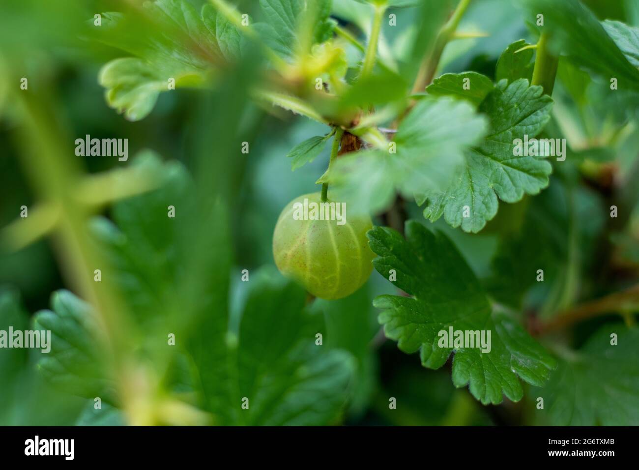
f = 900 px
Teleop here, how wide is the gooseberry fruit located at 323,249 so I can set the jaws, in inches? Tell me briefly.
Around 0.6 inches across.
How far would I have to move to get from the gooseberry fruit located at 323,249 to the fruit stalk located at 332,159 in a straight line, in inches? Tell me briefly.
Close to 0.5 inches.
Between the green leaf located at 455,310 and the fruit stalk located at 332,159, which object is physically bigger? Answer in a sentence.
The green leaf is the bigger object.
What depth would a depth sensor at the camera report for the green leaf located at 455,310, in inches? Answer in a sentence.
I'd say 5.5 inches.
